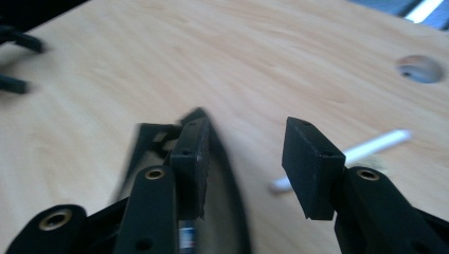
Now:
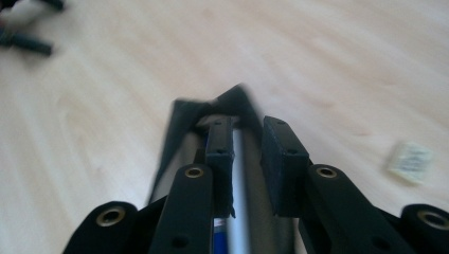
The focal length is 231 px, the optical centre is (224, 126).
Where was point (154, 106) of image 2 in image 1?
[125, 134]
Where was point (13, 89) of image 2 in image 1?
out of view
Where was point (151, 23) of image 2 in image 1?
[126, 60]
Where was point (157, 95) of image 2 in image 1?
[129, 124]
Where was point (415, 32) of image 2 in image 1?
[359, 58]
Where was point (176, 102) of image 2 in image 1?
[142, 124]
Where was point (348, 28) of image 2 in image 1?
[303, 56]
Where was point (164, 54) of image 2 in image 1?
[137, 87]
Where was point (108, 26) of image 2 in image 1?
[85, 65]
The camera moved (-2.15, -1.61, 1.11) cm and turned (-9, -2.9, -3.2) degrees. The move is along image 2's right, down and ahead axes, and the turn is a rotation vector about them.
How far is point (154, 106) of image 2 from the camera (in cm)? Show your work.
In image 1: (125, 134)
Lens distortion: small
Corrected for the turn = (125, 134) rotated by (9, 2.9, 3.2) degrees = (139, 93)
Parallax in x = 139 - 154 = -15 px
Pixels from centre = 139 - 224 = -85 px
Depth = (focal length * move right - pixels from centre * move ahead) / parallax = (231 * (-2.15) - (-85) * 1.11) / (-15) = (-496.65 - (-94.35)) / (-15) = -402.3 / (-15) = 26.8 cm
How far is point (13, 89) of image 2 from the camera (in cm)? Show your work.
In image 1: out of view, so can't triangulate
Depth: about 30.5 cm
